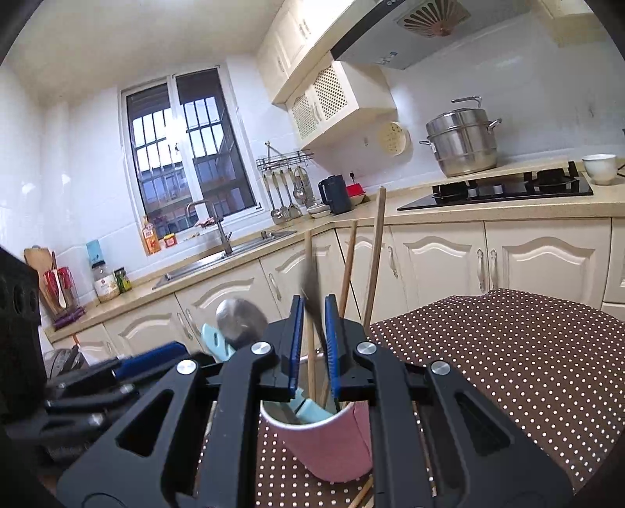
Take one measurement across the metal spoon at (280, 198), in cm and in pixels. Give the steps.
Physical span ~ 32.8 cm
Edge pixels: (275, 175), (285, 218)
Span in pixels = sqrt((285 - 275)**2 + (218 - 175)**2) = 44 px
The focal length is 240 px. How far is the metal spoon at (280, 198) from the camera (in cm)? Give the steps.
Distance = focal length * physical span / span in pixels = 240 * 32.8 / 44 = 178.9 cm
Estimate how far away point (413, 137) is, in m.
1.25
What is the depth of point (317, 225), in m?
1.28
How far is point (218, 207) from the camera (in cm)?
161.9
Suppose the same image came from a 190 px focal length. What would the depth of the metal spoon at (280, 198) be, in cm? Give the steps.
Distance = focal length * physical span / span in pixels = 190 * 32.8 / 44 = 141.6 cm
